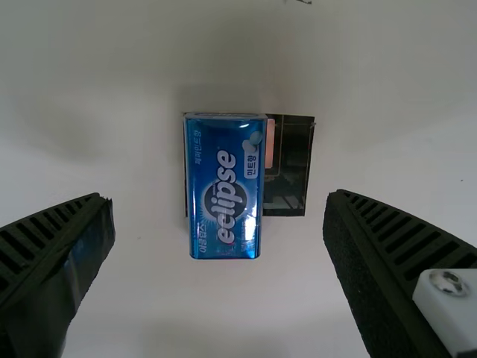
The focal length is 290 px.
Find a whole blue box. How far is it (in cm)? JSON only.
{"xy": [224, 143], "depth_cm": 13.4}
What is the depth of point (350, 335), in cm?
20.8
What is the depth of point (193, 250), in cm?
15.2
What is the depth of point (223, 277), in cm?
18.6
